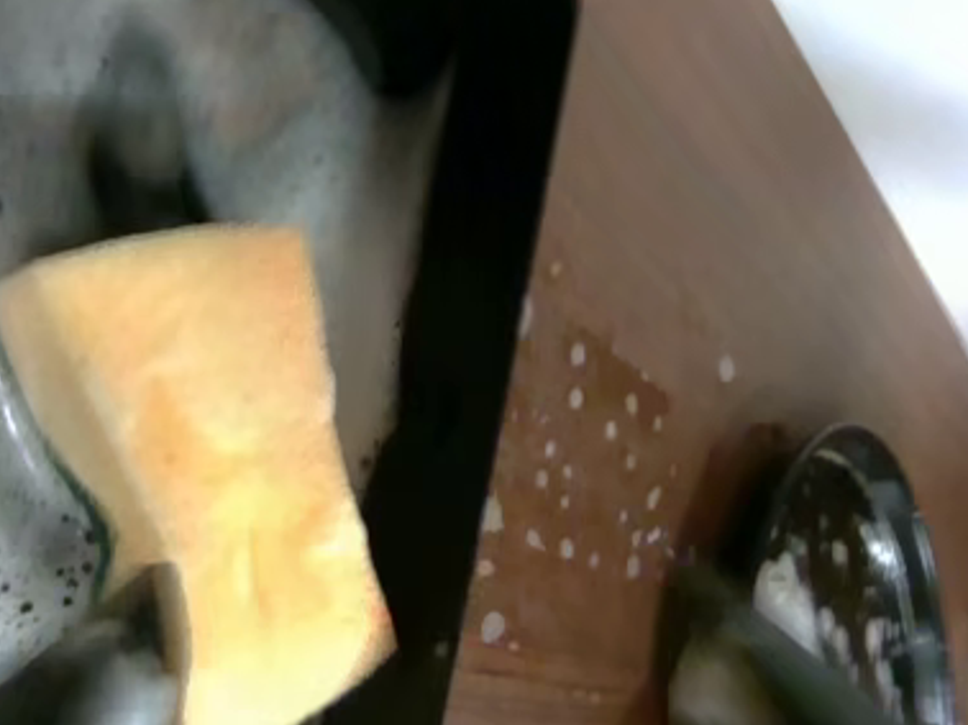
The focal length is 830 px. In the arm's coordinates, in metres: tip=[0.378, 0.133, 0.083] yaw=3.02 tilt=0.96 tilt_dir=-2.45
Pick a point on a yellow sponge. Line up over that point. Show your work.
Yellow sponge: pixel (203, 462)
Spot straight below the gripper: (82, 546)
Offset right in the picture ≈ 0.007 m
Offset up in the picture ≈ 0.017 m
Picture right, in the arm's axes = (cos(yaw), sin(yaw)) = (cos(3.02), sin(3.02)) = (-0.993, 0.121)
Picture up, in the arm's axes = (-sin(yaw), cos(yaw)) = (-0.121, -0.993)
Move = offset right * picture right + offset up * picture up = 0.007 * (-0.993, 0.121) + 0.017 * (-0.121, -0.993) = (-0.009, -0.016) m
New position = tip + move = (0.378, 0.133) + (-0.009, -0.016) = (0.369, 0.117) m
Length of the move = sqrt((-0.009)^2 + (-0.016)^2) = 0.018 m
Already lined up (within 0.02 m)? 0.018 < 0.02, so yes
